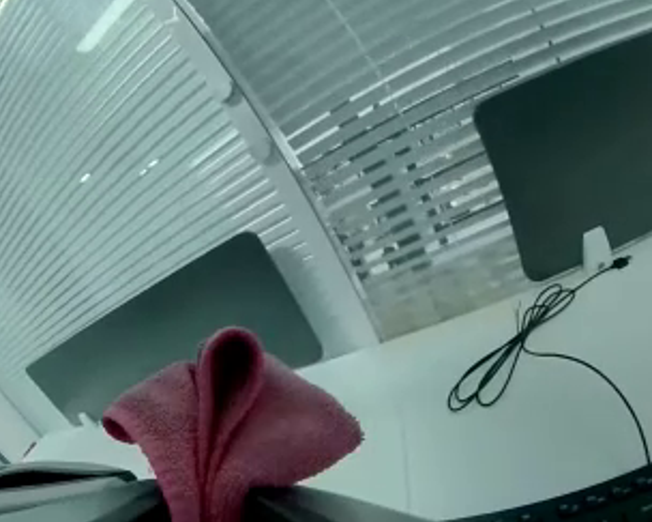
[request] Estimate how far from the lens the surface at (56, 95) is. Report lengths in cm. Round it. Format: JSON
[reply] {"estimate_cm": 42}
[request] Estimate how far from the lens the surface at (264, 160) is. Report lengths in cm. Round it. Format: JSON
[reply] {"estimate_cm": 43}
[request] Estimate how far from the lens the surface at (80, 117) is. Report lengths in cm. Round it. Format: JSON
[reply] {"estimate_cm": 43}
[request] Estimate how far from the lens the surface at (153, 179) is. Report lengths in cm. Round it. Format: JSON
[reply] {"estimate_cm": 47}
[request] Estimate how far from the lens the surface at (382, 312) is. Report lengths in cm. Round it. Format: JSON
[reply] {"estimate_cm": 51}
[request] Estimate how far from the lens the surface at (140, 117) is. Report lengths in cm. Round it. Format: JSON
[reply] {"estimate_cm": 44}
